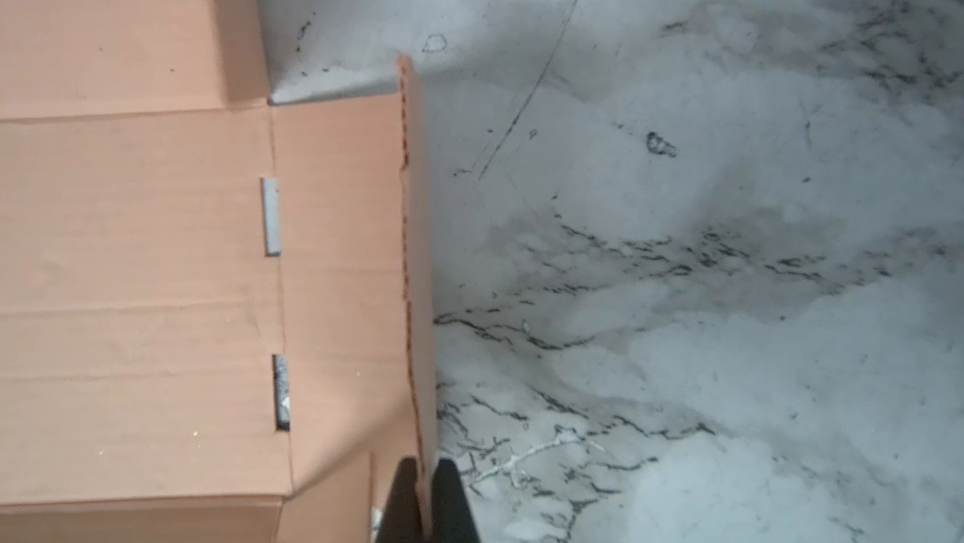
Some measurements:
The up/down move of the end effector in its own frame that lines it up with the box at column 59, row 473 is 2.9 cm down.
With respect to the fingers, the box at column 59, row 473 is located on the left.
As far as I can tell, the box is 13.1 cm from the camera.
